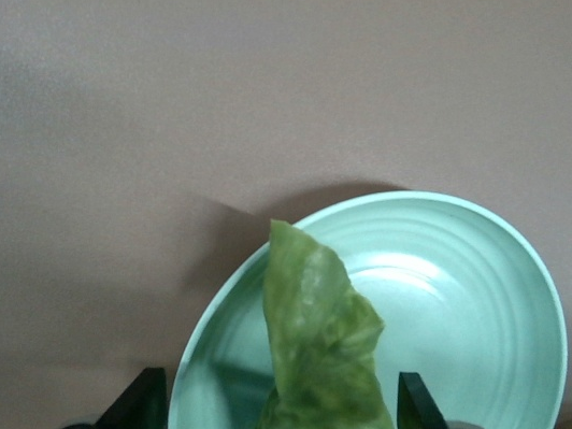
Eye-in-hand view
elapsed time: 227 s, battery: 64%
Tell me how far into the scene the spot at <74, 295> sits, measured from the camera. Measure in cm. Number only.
17.2

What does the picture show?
A piece of green lettuce is seen over a mint-coloured plate, with dark gripper fingers at the bottom edge.

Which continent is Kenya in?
Kenya is in Africa.

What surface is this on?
It is a plain greyish-brown surface.

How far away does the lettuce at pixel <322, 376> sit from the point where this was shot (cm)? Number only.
14.8

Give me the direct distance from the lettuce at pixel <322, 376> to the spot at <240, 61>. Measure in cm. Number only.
12.9

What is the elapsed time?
The elapsed time is 227 s.

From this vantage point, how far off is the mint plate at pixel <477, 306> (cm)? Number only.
21.0

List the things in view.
Plate, lettuce, gripper fingers

